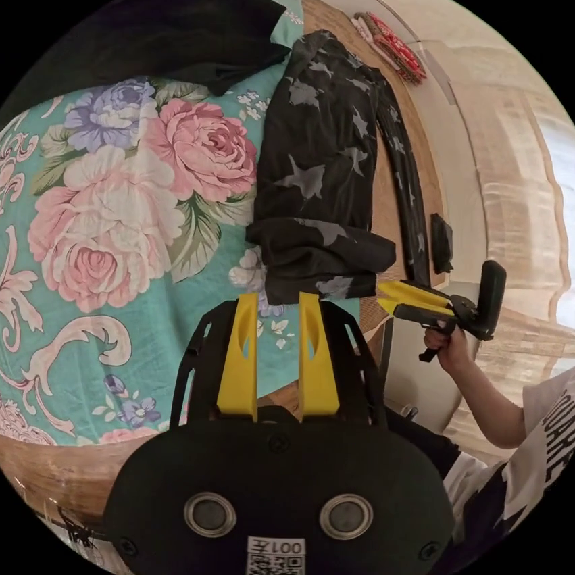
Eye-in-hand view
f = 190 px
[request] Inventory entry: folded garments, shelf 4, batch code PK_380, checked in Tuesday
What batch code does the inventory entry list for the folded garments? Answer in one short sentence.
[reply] The batch code listed is PK_380.
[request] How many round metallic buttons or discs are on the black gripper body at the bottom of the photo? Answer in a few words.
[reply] Two round discs.
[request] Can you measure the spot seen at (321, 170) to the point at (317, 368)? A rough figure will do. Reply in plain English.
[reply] ~0.31 metres
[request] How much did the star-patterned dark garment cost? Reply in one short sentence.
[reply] The photo can't show what the garment cost.
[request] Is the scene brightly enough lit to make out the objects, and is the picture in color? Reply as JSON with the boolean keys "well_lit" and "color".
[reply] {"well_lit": true, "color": true}
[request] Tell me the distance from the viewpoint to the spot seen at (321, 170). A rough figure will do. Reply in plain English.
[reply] 0.28 metres.
